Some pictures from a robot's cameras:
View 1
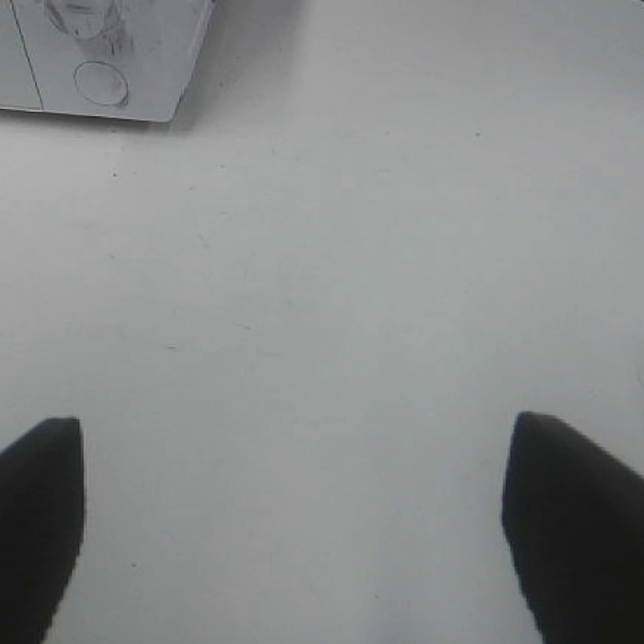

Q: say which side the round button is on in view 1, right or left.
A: left
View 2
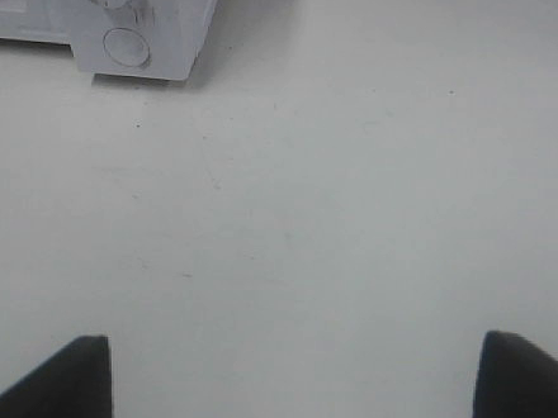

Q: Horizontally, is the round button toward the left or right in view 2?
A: left
